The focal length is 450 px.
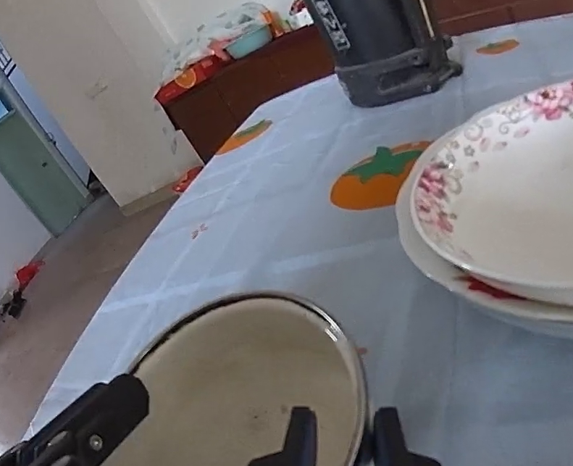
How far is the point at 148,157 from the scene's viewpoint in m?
3.50

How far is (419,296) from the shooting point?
0.19 meters

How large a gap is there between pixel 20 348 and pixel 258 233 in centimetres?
361.3

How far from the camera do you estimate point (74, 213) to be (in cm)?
572.5

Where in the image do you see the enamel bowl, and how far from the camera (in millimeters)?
(237, 387), 162 millimeters

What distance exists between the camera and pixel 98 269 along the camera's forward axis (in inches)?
129.36

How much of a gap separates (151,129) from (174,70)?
3.008 feet

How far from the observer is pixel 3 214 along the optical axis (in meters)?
4.70

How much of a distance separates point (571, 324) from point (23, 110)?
21.263 feet

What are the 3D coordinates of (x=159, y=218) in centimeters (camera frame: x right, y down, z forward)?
(-98.3, -13.3, 336.2)

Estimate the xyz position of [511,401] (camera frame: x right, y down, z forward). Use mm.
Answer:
(76, 56, 129)

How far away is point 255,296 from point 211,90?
2.43 meters

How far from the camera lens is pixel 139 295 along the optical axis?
0.36 meters

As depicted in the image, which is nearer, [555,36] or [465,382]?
[465,382]

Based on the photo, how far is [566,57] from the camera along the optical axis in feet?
1.10

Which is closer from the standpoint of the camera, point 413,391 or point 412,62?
point 413,391

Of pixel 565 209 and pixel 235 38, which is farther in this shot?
pixel 235 38

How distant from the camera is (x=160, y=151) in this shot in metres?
3.39
